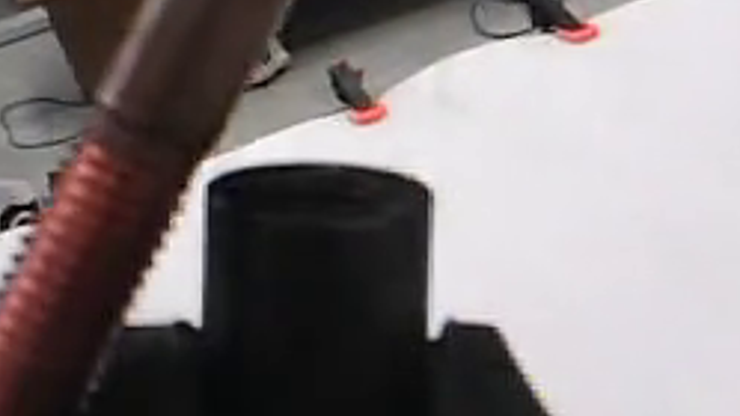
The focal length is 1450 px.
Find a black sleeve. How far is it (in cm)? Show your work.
Pixel: (319, 372)
Edge pixels: (206, 410), (426, 410)
Apparent span = 426 − 206 = 220 px
Actual span ≈ 1.7 cm
Depth = focal length × actual span / apparent span = 1450 × 1.7 / 220 = 11.2 cm
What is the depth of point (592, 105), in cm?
72.0
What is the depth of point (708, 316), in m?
0.557
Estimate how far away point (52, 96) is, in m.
2.657
